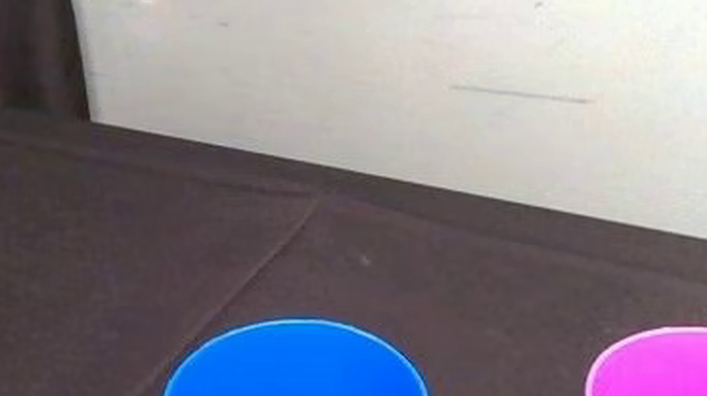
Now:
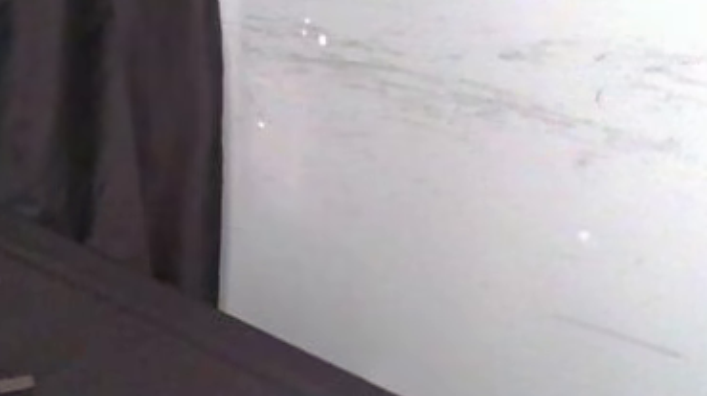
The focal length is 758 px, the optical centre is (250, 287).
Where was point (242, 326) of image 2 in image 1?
[121, 132]
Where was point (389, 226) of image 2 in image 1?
[268, 28]
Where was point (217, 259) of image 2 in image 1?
[85, 109]
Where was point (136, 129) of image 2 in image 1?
out of view
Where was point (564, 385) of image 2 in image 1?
[475, 163]
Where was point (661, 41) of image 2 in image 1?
out of view
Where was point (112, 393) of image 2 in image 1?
out of view
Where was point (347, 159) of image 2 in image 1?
out of view
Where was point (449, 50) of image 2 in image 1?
out of view
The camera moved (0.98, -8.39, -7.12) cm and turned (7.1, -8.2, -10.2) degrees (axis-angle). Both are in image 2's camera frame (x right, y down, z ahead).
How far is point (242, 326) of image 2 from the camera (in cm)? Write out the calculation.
Match in image 1: (121, 132)
Lens distortion: small
With the camera's turn undone = (121, 132) rotated by (-7.1, 8.2, 10.2) degrees = (252, 219)
Parallax in y = 219 - 326 = -107 px
Pixels from centre = 219 - 287 = -68 px
Depth = (focal length · move down - pixels from centre · move ahead) / parallax = (758 · (-8.39) - (-68) · (-7.12)) / (-107) = (-6359.62 - 484.16) / (-107) = -6843.78 / (-107) = 64.0 cm
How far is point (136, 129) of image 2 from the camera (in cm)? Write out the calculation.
Match in image 1: out of view, so can't triangulate
Depth by eye ≈ 93.1 cm
